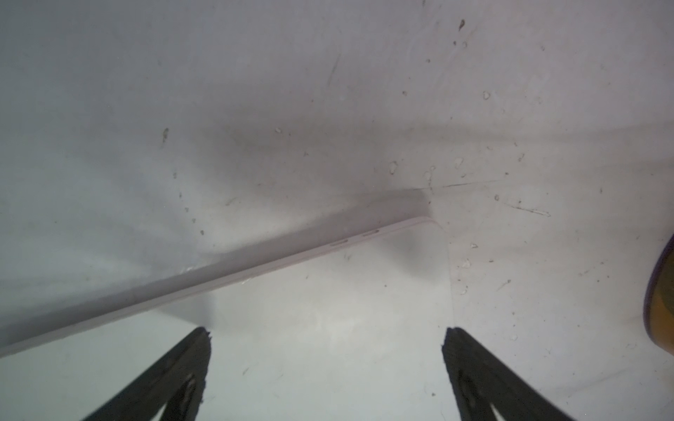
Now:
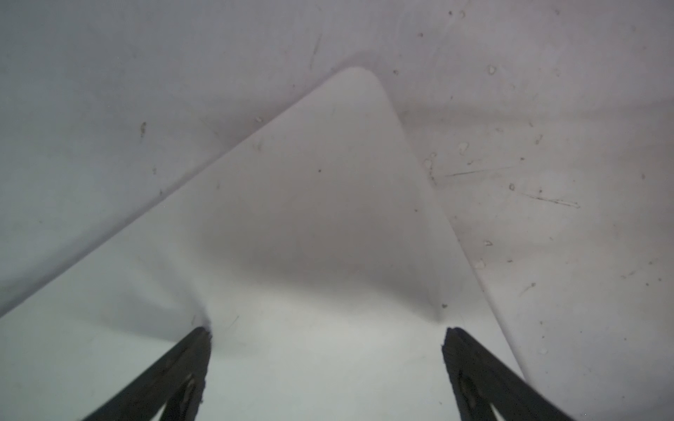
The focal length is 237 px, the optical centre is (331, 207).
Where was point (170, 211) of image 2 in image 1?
[189, 213]
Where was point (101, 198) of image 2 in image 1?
[120, 200]
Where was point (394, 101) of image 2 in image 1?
[401, 119]
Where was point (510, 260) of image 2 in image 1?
[491, 260]
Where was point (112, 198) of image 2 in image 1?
[131, 201]
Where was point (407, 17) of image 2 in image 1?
[417, 44]
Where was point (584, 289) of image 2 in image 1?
[549, 285]
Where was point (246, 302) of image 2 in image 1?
[257, 299]
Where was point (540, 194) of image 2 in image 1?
[519, 204]
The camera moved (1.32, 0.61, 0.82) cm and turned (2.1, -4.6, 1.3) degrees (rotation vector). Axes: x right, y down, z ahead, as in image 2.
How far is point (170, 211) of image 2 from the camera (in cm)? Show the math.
In image 1: (189, 213)
Lens distortion: small
Corrected for the turn = (189, 213) rotated by (-2.1, 4.6, -1.3) degrees = (214, 224)
Shift in x = 214 - 170 = 44 px
Pixels from centre = 214 - 331 = -117 px
Depth = (focal length × move right - pixels from centre × move ahead) / shift = (237 × 1.32 - (-117) × 0.82) / 44 = (312.84 - (-95.94)) / 44 = 408.78 / 44 = 9.3 cm
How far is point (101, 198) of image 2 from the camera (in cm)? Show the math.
In image 1: (120, 200)
Lens distortion: small
Corrected for the turn = (120, 200) rotated by (-2.1, 4.6, -1.3) degrees = (152, 213)
Shift in x = 152 - 101 = 51 px
Pixels from centre = 152 - 331 = -179 px
Depth = (focal length × move right - pixels from centre × move ahead) / shift = (237 × 1.32 - (-179) × 0.82) / 51 = (312.84 - (-146.78)) / 51 = 459.62 / 51 = 9.0 cm
